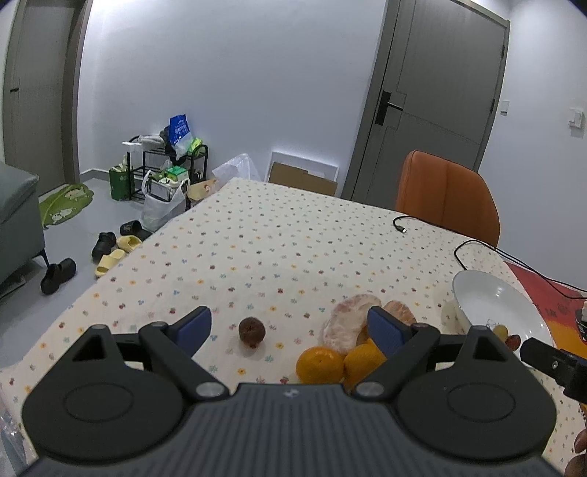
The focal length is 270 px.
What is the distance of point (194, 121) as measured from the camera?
1719 mm

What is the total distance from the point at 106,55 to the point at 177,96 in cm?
94.6

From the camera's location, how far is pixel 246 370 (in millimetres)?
216

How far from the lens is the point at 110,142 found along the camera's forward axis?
1892 mm

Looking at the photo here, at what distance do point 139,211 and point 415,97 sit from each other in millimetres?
2059

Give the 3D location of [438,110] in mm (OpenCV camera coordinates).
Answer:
(938, -852, 1397)

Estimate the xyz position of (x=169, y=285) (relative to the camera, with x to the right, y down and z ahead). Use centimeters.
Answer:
(-13.5, 4.4, 28.0)

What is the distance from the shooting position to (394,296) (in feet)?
1.122

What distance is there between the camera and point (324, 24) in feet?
4.176

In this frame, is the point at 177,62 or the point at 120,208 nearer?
the point at 177,62

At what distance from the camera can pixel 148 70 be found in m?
1.557

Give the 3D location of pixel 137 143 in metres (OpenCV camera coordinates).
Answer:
(-1.091, -0.720, 1.620)

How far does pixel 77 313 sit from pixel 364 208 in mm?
564

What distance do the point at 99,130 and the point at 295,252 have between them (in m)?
2.489

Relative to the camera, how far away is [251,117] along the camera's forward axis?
5.424ft

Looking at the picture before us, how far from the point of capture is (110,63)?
5.039 ft

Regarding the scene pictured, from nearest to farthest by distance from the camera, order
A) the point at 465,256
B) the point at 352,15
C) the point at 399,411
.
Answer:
the point at 399,411 < the point at 465,256 < the point at 352,15

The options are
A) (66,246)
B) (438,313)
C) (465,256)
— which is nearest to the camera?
(438,313)

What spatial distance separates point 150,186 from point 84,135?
3.937ft

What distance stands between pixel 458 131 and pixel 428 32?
0.687m

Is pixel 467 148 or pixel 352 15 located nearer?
pixel 352 15

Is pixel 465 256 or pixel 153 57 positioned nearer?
pixel 465 256

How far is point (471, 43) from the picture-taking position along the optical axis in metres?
1.105
